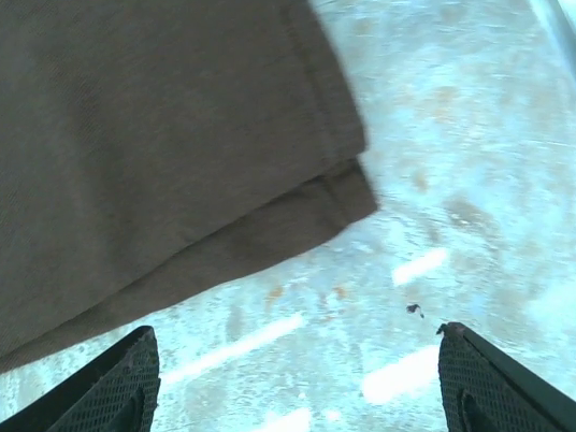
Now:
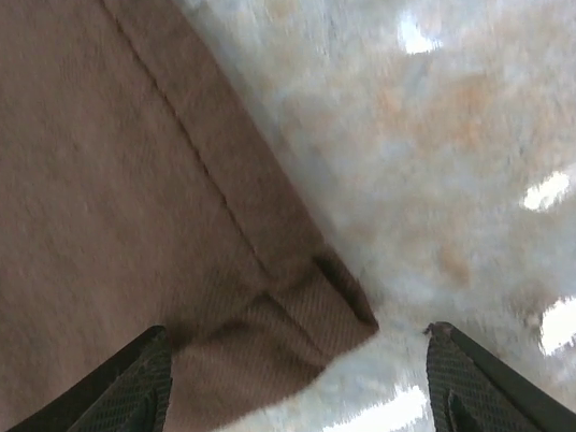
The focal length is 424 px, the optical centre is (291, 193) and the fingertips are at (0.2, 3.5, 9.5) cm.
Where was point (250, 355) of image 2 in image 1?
[302, 214]
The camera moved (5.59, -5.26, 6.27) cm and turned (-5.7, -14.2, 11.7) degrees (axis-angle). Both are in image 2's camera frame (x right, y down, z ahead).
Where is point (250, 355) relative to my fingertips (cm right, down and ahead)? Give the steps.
Match in image 1: (302, 214)
Lens distortion: small
Without the rotation = (302, 214) rotated by (5.7, 14.2, -11.7) degrees = (409, 158)
Shift in y = 158 − 355 = -197 px
Pixels from centre = 158 − 193 = -35 px
Depth = (focal length × move down − pixels from centre × move ahead) / shift = (424 × (-5.26) − (-35) × 6.27) / (-197) = (-2230.24 − (-219.45)) / (-197) = -2010.79 / (-197) = 10.2 cm
Right of the camera = (x − centre x) × depth / focal length = (250 − 291) × 10.2 / 424 = -1.0 cm
Down from the camera = (y − centre y) × depth / focal length = (355 − 193) × 10.2 / 424 = 3.9 cm
From the fingertips = (right, down, depth) − fingertips = (-1.0, 3.9, 10.2) − (0.2, 3.5, 9.5) = (-1.2, 0.4, 0.7) cm
If I closed now, would that point be between the fingertips? yes
